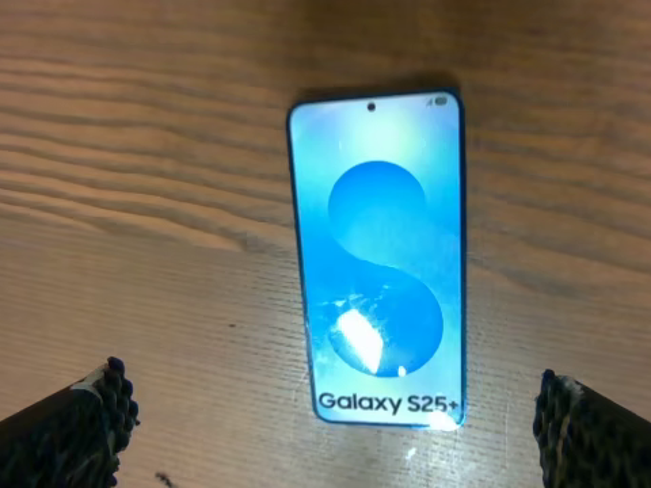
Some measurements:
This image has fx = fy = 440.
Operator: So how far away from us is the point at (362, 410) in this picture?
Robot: 8.6 inches
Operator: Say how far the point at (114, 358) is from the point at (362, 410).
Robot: 5.5 inches
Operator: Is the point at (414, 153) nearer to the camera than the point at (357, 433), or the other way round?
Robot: the point at (414, 153)
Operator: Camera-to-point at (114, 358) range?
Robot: 9.7 inches
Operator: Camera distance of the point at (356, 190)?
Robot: 7.6 inches
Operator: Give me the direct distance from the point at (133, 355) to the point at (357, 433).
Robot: 5.1 inches
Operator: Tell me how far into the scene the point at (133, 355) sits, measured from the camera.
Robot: 9.6 inches
